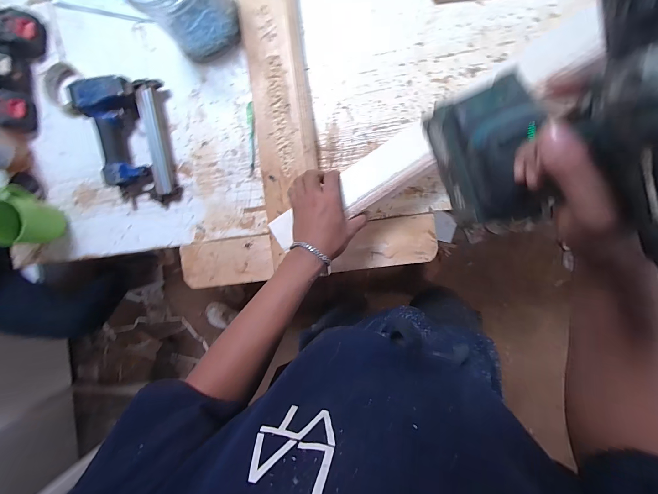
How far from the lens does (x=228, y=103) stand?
0.585 metres

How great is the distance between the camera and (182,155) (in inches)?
23.69

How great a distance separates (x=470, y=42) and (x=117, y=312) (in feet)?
5.980

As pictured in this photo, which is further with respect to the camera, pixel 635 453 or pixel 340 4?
pixel 340 4

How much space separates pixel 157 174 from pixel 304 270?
384 millimetres

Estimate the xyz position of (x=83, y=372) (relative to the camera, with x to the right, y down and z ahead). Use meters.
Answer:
(-1.399, 0.713, 1.741)

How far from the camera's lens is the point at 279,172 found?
0.560 m

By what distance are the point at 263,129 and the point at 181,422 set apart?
0.466m

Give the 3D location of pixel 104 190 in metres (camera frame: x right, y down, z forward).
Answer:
(-0.459, -0.116, 0.625)

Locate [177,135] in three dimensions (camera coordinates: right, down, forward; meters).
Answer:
(-0.298, -0.220, 0.603)

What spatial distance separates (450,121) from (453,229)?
108.8 centimetres

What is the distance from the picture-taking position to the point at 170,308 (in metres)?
1.595

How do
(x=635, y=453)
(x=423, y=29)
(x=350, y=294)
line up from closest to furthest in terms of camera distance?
(x=635, y=453) < (x=423, y=29) < (x=350, y=294)

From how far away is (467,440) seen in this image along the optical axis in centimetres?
28.9

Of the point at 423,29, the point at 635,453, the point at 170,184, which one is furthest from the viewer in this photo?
the point at 170,184

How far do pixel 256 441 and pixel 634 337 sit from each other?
0.975ft

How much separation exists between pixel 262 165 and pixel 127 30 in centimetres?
38.7

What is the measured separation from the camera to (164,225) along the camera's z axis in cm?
62.1

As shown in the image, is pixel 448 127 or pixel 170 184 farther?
pixel 170 184

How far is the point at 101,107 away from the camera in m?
0.570

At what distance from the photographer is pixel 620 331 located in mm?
234

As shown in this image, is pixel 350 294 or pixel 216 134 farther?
pixel 350 294

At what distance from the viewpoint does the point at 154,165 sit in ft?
1.949
